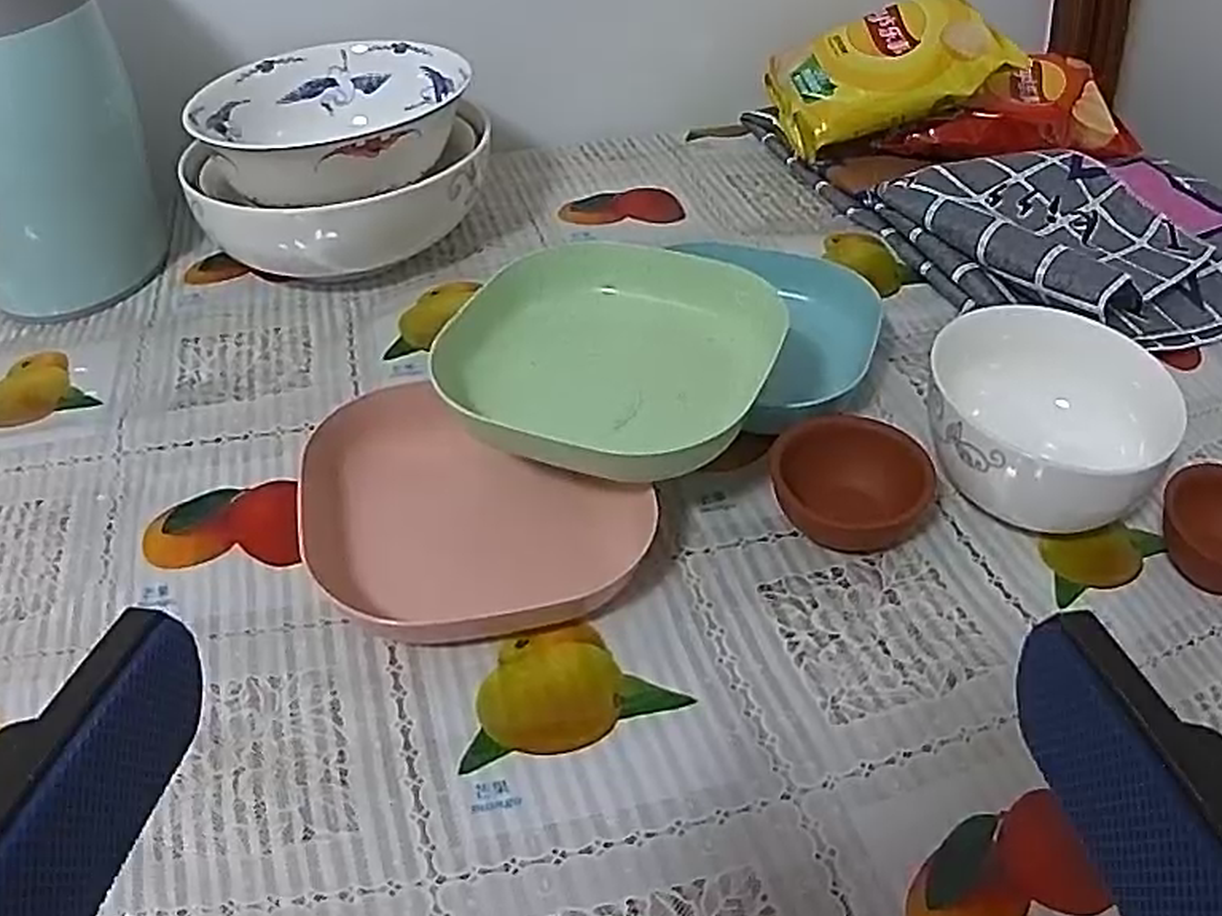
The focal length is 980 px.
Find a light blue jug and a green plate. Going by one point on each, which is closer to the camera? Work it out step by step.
Light blue jug: at (56, 191), depth ≈ 50.9 cm
Green plate: at (623, 364), depth ≈ 44.7 cm
Depths: 44.7 < 50.9
Closer: green plate
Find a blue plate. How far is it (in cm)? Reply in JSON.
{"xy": [835, 320], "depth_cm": 51.9}
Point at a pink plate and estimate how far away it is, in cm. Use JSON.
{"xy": [437, 537], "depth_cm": 40.2}
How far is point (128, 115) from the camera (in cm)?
54.4
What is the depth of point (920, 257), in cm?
57.8
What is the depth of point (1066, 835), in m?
0.28
